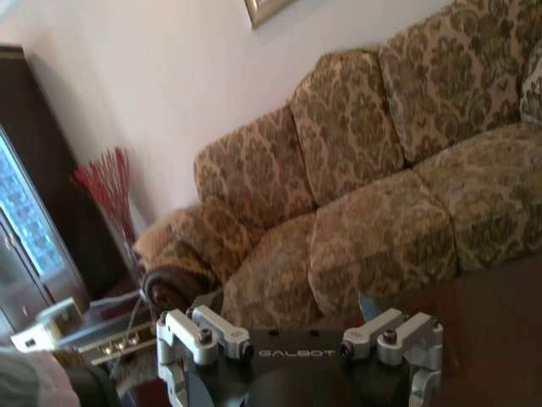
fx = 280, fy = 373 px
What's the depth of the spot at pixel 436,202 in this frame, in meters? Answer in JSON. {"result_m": 1.108}
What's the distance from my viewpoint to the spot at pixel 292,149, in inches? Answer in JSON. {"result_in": 66.4}
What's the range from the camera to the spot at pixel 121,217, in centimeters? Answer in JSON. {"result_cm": 223.1}
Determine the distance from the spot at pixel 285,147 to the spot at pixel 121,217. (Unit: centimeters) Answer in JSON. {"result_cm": 145.6}
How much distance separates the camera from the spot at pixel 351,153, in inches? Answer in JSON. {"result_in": 61.9}
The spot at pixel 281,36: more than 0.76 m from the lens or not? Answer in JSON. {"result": true}
